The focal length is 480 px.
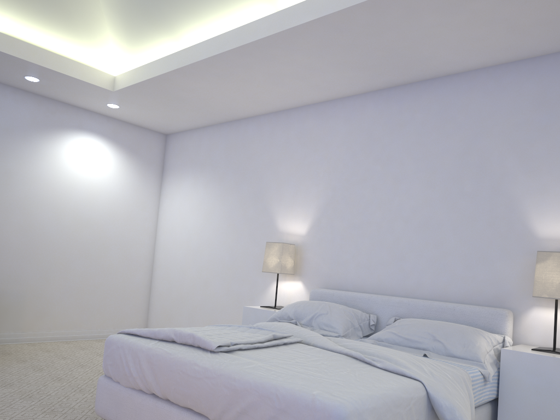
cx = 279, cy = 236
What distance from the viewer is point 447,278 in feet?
11.4

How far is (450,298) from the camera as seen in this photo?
3.44 metres

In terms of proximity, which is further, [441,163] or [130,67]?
[130,67]

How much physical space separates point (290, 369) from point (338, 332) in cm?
133

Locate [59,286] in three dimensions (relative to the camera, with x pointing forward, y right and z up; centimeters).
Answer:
(510, -232, -54)

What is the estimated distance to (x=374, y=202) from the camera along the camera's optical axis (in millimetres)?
3944

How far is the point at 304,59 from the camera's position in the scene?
3578mm

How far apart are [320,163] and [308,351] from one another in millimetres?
2227

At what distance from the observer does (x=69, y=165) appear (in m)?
5.15

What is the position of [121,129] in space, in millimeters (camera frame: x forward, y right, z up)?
(5602, -1831, 1228)

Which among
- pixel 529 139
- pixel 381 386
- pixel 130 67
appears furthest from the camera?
pixel 130 67

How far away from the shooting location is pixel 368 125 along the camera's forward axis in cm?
406

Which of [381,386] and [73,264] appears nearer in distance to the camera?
[381,386]

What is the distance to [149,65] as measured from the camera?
4229mm

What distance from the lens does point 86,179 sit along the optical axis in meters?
5.30

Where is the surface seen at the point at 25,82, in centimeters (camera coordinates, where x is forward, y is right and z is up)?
(458, -240, 145)

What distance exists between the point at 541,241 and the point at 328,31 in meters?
1.92

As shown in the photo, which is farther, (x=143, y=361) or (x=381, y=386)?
(x=143, y=361)

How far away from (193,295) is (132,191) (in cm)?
146

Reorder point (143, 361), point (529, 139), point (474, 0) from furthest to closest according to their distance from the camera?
point (529, 139), point (474, 0), point (143, 361)

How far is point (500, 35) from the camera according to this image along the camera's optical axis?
9.83ft

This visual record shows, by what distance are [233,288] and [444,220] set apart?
2288 mm

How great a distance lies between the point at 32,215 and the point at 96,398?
9.51 feet
